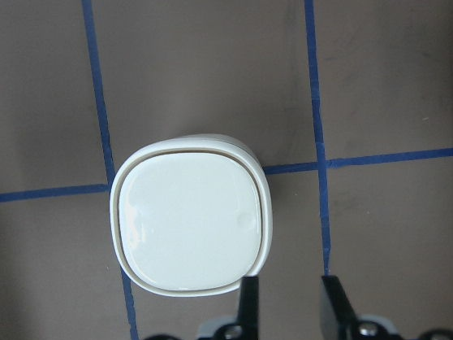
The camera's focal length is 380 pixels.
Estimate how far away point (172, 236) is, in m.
0.306
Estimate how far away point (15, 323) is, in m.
0.456
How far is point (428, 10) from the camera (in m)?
0.417
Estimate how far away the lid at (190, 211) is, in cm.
32.2
